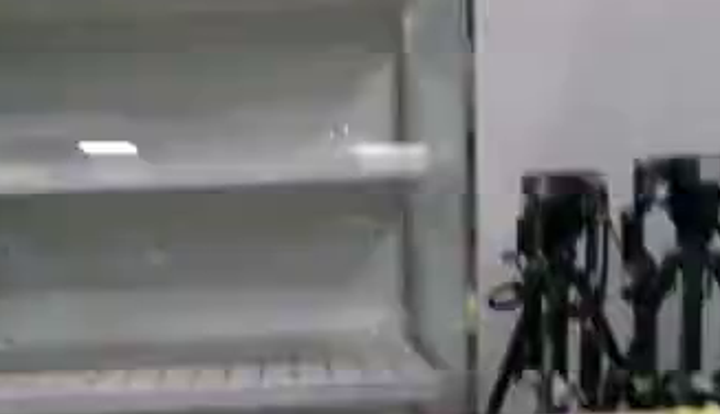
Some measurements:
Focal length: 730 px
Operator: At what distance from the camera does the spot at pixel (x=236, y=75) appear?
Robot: 159.5 cm.
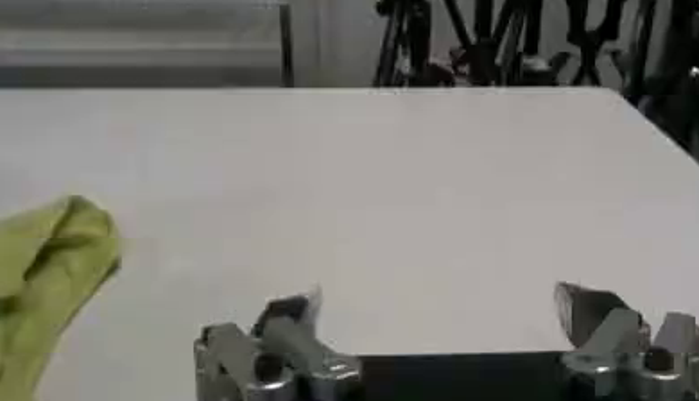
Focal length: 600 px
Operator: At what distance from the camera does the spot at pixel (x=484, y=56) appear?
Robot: 127.9 cm.
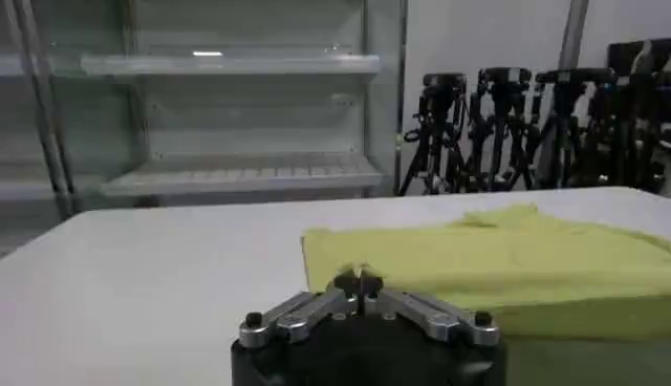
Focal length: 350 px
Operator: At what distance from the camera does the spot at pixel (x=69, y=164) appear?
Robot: 96.2 cm.
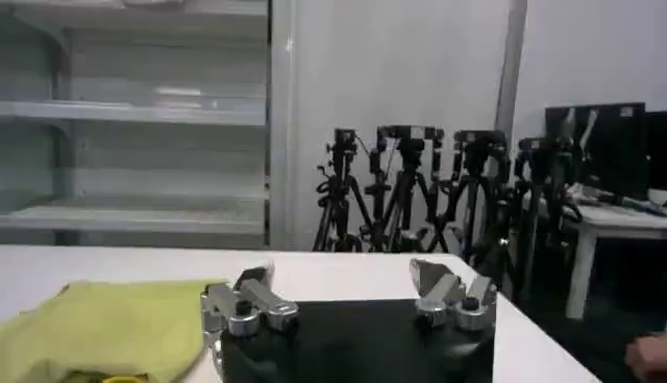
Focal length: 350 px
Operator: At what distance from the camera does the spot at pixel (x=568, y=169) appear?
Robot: 132.6 cm.
